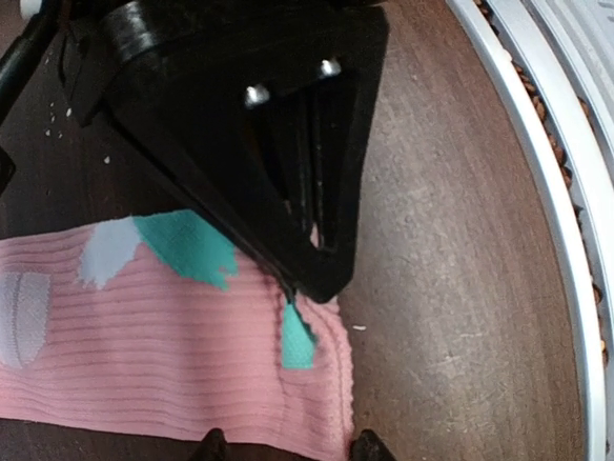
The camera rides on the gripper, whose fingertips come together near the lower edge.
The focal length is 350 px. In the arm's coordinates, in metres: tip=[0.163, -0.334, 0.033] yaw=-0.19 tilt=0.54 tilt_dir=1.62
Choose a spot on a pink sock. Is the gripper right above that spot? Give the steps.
Pink sock: pixel (152, 348)
Spot straight below the gripper: (295, 433)
Error right in the image ≈ -0.046 m
Error up in the image ≈ 0.027 m
Image right, in the arm's axes = (cos(yaw), sin(yaw)) = (cos(-0.19), sin(-0.19)) = (0.982, -0.189)
Image up, in the arm's axes = (-sin(yaw), cos(yaw)) = (0.189, 0.982)
Move = error right · image right + error up · image up = -0.046 · (0.982, -0.189) + 0.027 · (0.189, 0.982) = (-0.040, 0.035) m
Target = tip + move = (0.163, -0.334) + (-0.040, 0.035) = (0.123, -0.299) m
Length of the move = √((-0.040)² + 0.035²) = 0.053 m
Lined up (within 0.02 m)? 0.053 ≥ 0.02, so no
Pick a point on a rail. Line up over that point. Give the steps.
Rail: pixel (549, 209)
Spot straight below the gripper: (295, 433)
Error right in the image ≈ 0.099 m
Error up in the image ≈ 0.076 m
Image right, in the arm's axes = (cos(yaw), sin(yaw)) = (cos(-0.19), sin(-0.19)) = (0.982, -0.189)
Image up, in the arm's axes = (-sin(yaw), cos(yaw)) = (0.189, 0.982)
Move = error right · image right + error up · image up = 0.099 · (0.982, -0.189) + 0.076 · (0.189, 0.982) = (0.112, 0.056) m
Target = tip + move = (0.163, -0.334) + (0.112, 0.056) = (0.275, -0.278) m
Length of the move = √(0.112² + 0.056²) = 0.125 m
Lined up before the move (within 0.02 m)? 0.125 ≥ 0.02, so no
